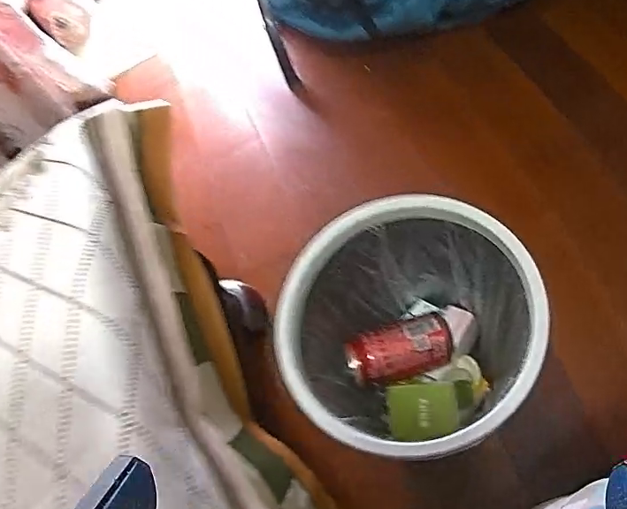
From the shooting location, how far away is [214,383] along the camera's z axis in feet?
1.750

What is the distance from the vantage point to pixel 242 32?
1240mm

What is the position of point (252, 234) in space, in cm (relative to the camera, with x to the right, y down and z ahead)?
(-10.6, -3.5, 94.9)

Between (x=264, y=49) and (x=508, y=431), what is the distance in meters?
0.943

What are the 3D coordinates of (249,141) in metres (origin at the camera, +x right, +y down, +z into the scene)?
(-0.127, -0.221, 1.055)

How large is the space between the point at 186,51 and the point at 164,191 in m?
0.814

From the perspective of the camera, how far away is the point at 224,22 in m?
1.288

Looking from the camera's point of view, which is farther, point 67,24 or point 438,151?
point 67,24

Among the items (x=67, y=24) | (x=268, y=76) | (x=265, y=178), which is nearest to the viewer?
(x=265, y=178)

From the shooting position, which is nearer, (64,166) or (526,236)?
(64,166)

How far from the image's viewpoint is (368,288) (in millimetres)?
623

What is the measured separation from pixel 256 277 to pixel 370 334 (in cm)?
33.3

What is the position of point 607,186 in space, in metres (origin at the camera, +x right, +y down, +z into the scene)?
(0.466, -0.119, 0.783)

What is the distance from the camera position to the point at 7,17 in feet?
3.318

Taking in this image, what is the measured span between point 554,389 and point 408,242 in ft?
1.020

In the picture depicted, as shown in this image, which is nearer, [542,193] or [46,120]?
[542,193]

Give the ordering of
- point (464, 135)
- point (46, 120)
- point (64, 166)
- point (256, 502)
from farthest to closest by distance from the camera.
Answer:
1. point (46, 120)
2. point (464, 135)
3. point (64, 166)
4. point (256, 502)

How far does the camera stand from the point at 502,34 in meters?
0.990

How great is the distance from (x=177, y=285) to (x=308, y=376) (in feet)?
0.534

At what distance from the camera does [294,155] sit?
1.002 meters

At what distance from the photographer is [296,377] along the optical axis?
1.635ft

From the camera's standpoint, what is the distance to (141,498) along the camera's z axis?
0.106 meters

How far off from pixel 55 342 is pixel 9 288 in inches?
3.77
